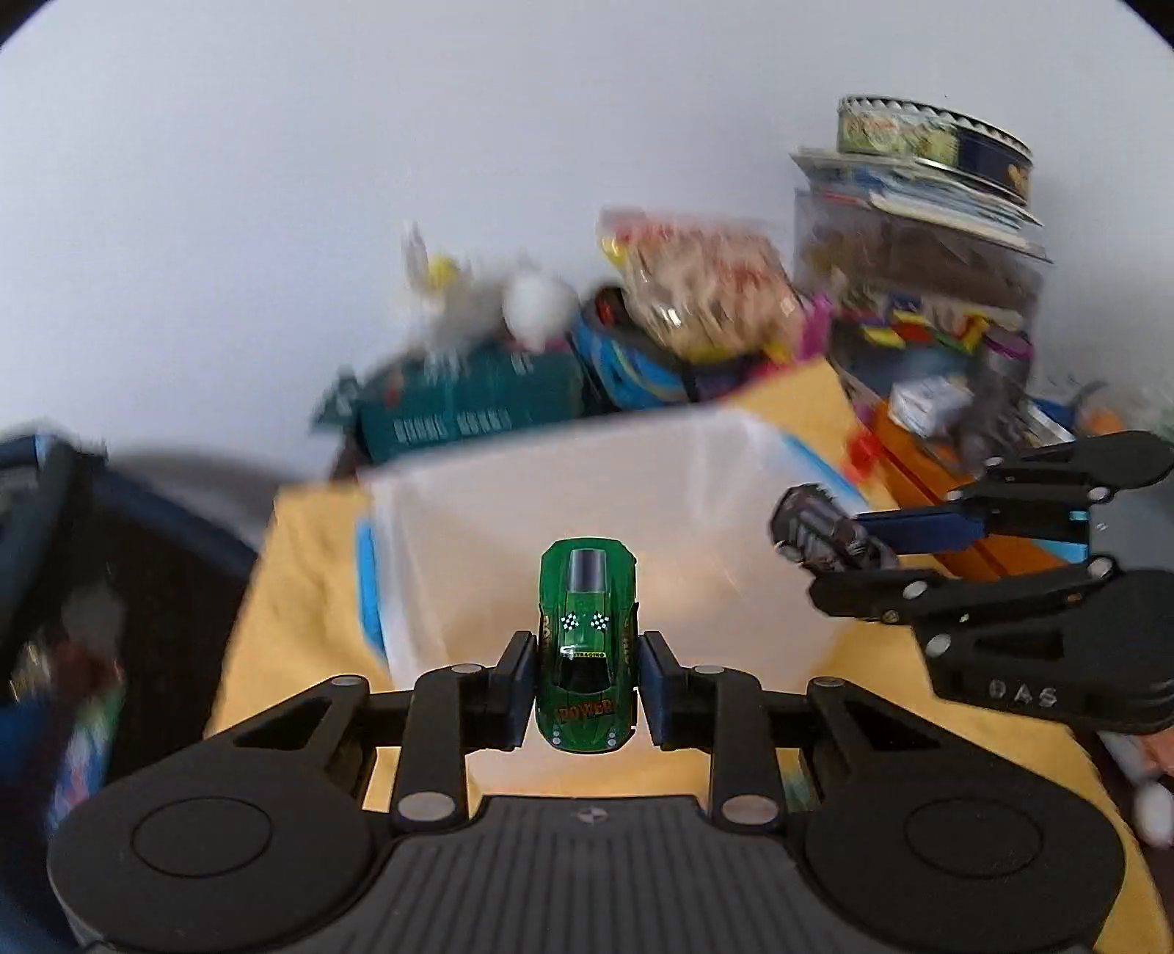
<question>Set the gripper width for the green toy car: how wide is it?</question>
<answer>Probably around 2.3 centimetres.</answer>
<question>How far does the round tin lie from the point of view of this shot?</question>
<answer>Approximately 37.7 centimetres.</answer>
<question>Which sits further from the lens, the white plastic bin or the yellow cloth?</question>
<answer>I think the yellow cloth.</answer>
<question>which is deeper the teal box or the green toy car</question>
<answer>That's the teal box.</answer>
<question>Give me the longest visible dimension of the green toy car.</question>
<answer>Somewhere around 5.4 centimetres.</answer>
